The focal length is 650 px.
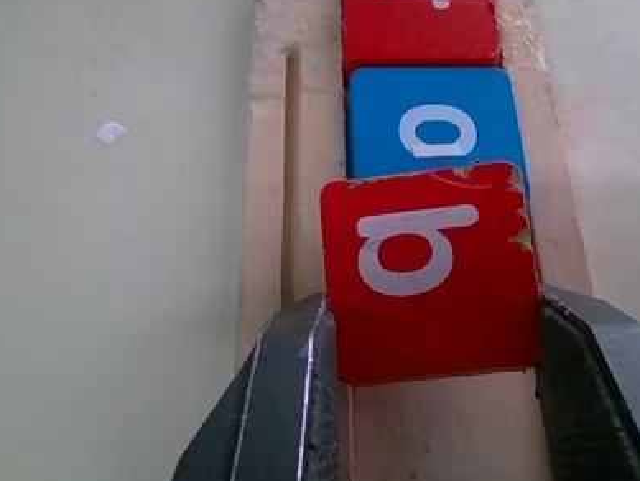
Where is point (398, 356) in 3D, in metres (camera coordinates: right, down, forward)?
(0.011, 0.016, 0.089)

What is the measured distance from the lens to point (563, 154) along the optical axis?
0.13 m

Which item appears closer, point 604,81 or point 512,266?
point 512,266

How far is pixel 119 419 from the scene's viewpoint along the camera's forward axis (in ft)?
0.35

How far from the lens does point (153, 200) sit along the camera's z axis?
0.13 m

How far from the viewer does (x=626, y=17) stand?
15.4 cm

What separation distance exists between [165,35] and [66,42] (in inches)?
0.87

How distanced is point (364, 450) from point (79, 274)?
61 mm

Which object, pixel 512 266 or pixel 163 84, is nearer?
pixel 512 266

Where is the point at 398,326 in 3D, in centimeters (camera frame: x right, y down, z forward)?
(1.1, 1.2, 9.0)

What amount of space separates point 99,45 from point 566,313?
119 millimetres

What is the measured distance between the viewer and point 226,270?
12.3 centimetres

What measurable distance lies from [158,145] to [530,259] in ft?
0.27

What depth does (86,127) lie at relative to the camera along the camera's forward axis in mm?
139

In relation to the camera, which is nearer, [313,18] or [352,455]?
[352,455]

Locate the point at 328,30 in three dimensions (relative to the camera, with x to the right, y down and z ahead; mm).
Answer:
(2, -45, 140)

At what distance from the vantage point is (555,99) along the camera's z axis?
0.14 metres

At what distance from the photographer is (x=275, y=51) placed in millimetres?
138

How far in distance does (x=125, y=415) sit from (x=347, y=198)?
0.169ft

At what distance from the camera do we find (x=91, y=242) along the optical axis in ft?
0.41

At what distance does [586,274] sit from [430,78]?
0.05 meters
